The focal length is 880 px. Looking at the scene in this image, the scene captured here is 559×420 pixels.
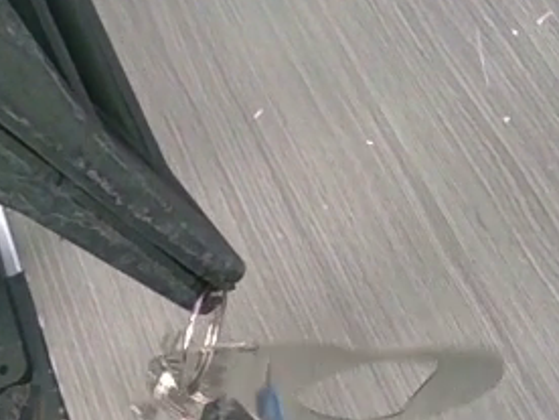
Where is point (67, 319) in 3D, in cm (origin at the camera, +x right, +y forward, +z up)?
(-12.4, 49.9, -6.4)

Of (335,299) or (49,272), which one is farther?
(49,272)

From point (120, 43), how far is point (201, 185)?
125 millimetres

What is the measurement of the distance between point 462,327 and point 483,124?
11.8 cm

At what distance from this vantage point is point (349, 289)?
18.92 inches

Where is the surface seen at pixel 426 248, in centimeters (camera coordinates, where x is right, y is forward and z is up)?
(7.6, 48.4, -2.2)

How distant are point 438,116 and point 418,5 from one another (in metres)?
0.078

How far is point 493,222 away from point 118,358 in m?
0.214

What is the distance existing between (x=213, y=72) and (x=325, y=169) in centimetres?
10.1

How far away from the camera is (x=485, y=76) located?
524mm

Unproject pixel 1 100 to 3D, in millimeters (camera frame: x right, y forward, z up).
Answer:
(-45, 140, 18)

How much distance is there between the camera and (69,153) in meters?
0.146

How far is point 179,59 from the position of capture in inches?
22.31

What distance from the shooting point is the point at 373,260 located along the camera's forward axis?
0.486 meters

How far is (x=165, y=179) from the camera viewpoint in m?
0.165

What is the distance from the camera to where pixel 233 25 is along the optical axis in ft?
1.873

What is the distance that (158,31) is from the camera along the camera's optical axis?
1.903 feet

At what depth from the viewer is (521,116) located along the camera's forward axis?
0.510 m

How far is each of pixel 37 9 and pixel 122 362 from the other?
1.120ft
